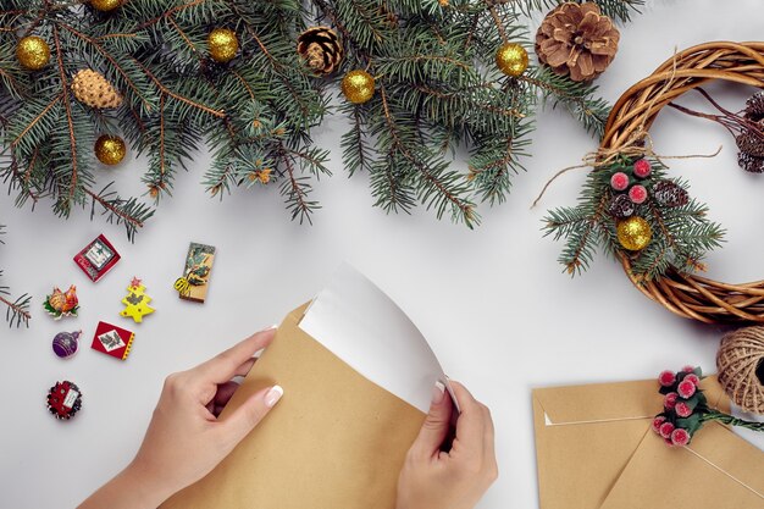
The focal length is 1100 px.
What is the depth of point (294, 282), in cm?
106.5
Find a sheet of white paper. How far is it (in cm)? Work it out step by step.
Pixel: (374, 337)
Edges: (322, 291), (452, 396)
Size in pixels = sqrt((452 - 322)^2 + (396 - 291)^2) = 167 px
Actual size ≈ 14.7 cm
Distance from the camera = focal length * actual size / size in pixels = 1100 * 14.7 / 167 = 96.8 cm
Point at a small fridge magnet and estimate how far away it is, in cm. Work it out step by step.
Pixel: (195, 272)
Edges: (189, 299), (203, 244)
Size in pixels = sqrt((203 - 189)^2 + (299 - 244)^2) = 57 px
Actual size ≈ 5.4 cm
Distance from the camera = focal length * actual size / size in pixels = 1100 * 5.4 / 57 = 104.2 cm
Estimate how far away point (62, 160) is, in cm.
100.9
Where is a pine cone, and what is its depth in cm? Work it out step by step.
Pixel: (94, 89)
Edges: (73, 77), (120, 104)
Size in pixels = sqrt((120 - 73)^2 + (104 - 77)^2) = 54 px
Actual size ≈ 4.6 cm
Distance from the camera = focal length * actual size / size in pixels = 1100 * 4.6 / 54 = 93.7 cm
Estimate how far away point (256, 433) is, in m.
0.997
